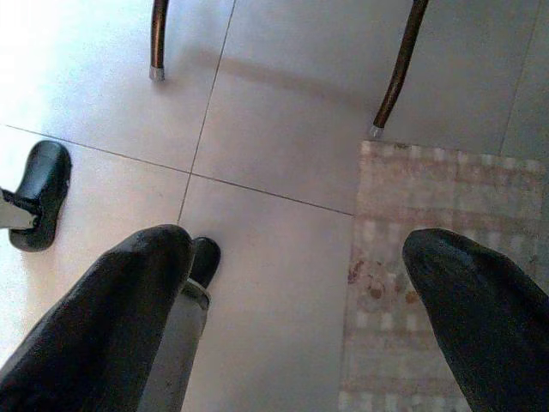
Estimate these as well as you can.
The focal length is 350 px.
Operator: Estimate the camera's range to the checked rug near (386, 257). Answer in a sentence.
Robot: The checked rug near (386, 257) is at a depth of 0.684 m.
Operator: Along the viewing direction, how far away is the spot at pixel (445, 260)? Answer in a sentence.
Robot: The camera is separated from the spot at pixel (445, 260) by 0.083 m.
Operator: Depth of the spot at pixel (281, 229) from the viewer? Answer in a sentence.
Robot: Judging by eye, the spot at pixel (281, 229) is 0.660 m from the camera.
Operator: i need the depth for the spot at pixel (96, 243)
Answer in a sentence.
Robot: The camera sees the spot at pixel (96, 243) at a depth of 0.628 m.
